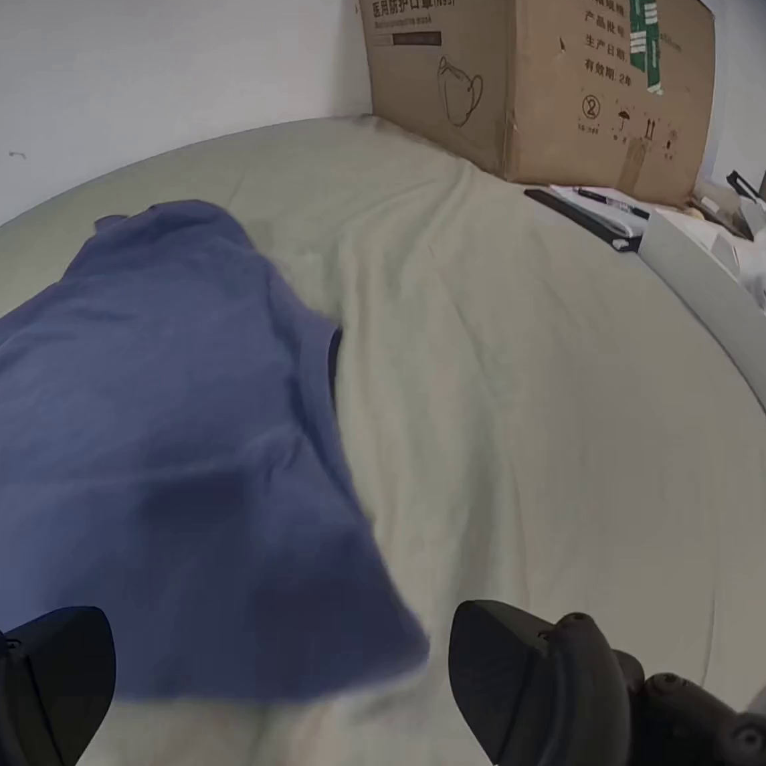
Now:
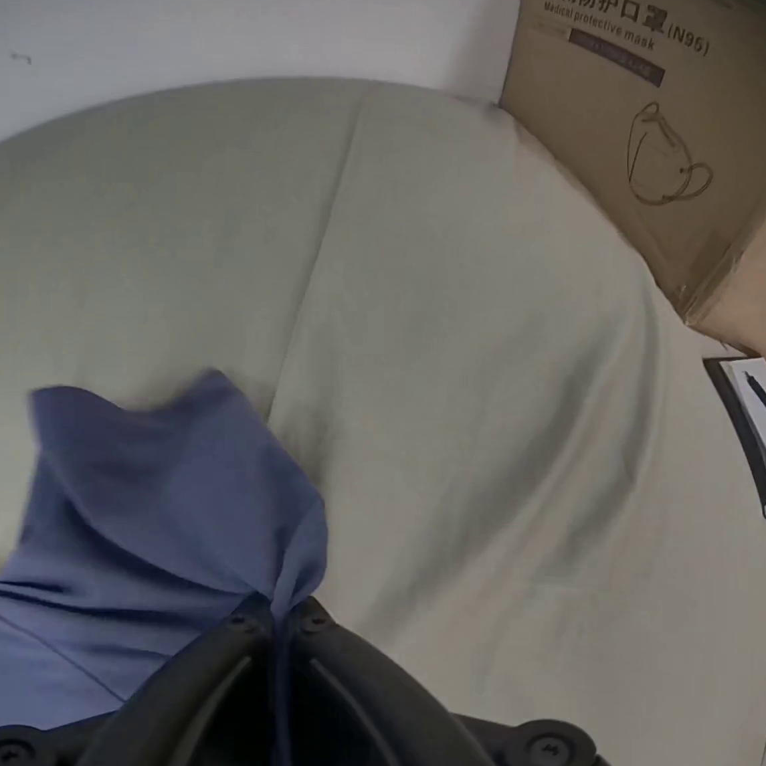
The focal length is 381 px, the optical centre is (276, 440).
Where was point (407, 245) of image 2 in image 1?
[277, 190]
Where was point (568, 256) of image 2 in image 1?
[390, 170]
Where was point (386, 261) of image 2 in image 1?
[264, 198]
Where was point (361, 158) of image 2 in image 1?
[255, 165]
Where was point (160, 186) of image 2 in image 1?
[138, 205]
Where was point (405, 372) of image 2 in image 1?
[272, 226]
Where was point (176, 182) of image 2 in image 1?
[147, 202]
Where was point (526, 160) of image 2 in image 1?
[376, 137]
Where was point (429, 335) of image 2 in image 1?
[286, 213]
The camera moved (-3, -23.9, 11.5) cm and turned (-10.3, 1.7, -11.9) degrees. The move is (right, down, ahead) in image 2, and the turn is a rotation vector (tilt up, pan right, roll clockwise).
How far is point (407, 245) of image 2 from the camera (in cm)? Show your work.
Same point in image 1: (277, 190)
Lens distortion: too large to triangulate
Depth ≈ 23.7 cm
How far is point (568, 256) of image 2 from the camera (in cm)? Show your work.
Same point in image 1: (390, 170)
Lens distortion: too large to triangulate
Depth ≈ 24.3 cm
